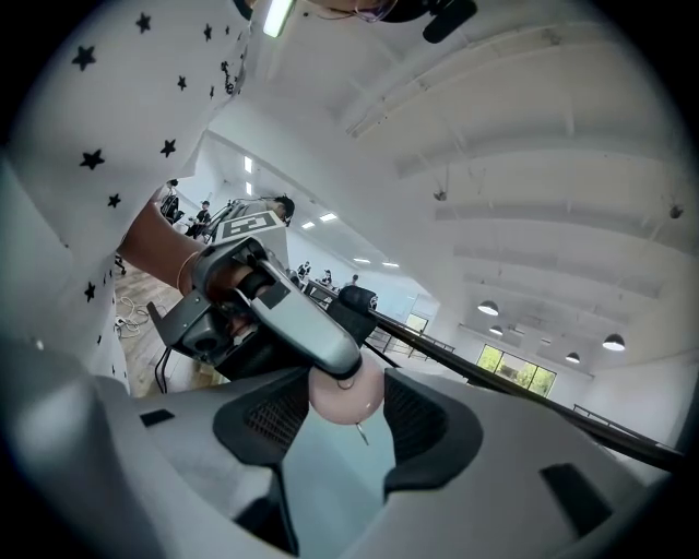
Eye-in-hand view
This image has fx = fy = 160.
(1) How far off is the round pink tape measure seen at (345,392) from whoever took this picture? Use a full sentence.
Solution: Measured from the camera, the round pink tape measure seen at (345,392) is 10 centimetres away.
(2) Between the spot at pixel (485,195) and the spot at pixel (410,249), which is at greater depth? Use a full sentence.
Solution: Of the two, the spot at pixel (485,195) and the spot at pixel (410,249), the farther is the spot at pixel (410,249).
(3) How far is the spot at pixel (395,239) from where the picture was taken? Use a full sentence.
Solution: From the viewpoint of this photo, the spot at pixel (395,239) is 349 centimetres away.
